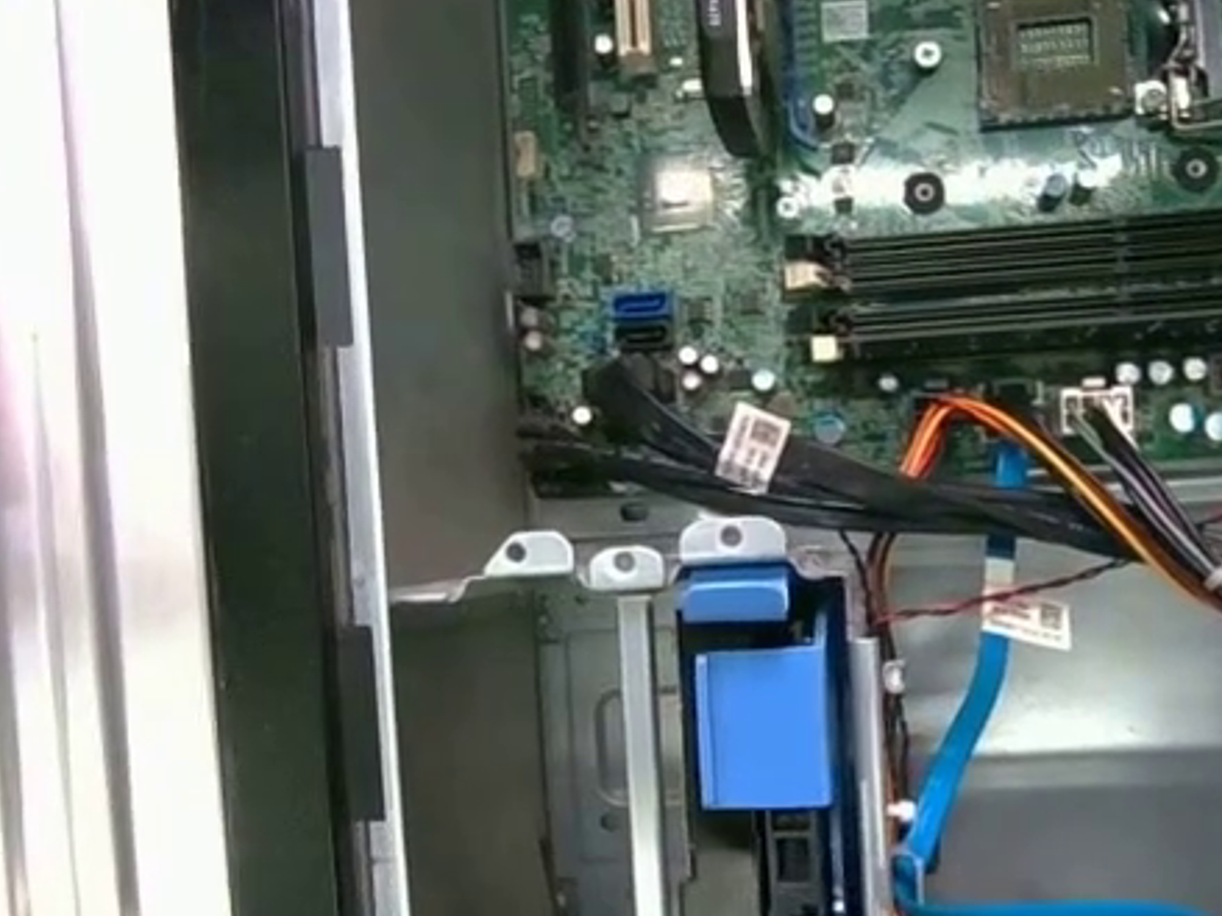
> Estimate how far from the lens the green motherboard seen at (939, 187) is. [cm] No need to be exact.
31
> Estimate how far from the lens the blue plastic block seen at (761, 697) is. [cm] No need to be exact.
18
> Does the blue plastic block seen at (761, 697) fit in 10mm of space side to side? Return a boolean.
false
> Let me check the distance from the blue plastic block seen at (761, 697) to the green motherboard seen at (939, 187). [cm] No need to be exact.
19
